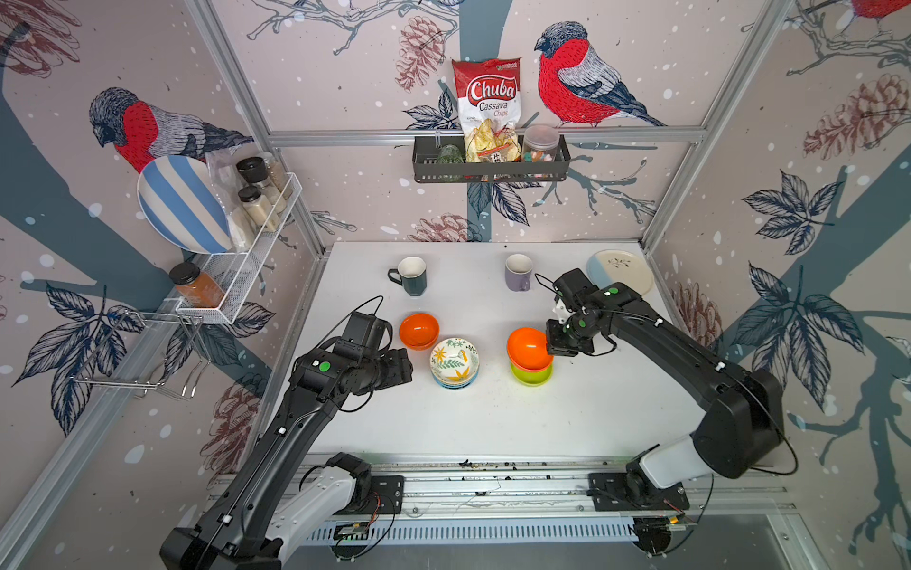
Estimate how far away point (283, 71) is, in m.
0.822
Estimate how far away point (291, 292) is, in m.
1.158
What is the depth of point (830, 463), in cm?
65.9
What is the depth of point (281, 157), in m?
0.991
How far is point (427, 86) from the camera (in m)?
0.884
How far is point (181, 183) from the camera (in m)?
0.689
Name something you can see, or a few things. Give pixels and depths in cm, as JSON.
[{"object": "yellow flower ceramic bowl", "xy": [451, 359], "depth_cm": 89.8}, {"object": "blue yellow patterned bowl", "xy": [465, 384], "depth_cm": 84.1}, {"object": "red Chuba chips bag", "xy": [488, 90], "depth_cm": 80.4}, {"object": "dark green mug", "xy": [411, 271], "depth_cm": 106.9}, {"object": "clear jar pink lid", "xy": [541, 142], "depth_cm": 82.9}, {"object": "plastic bag on shelf", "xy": [224, 164], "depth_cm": 72.3}]
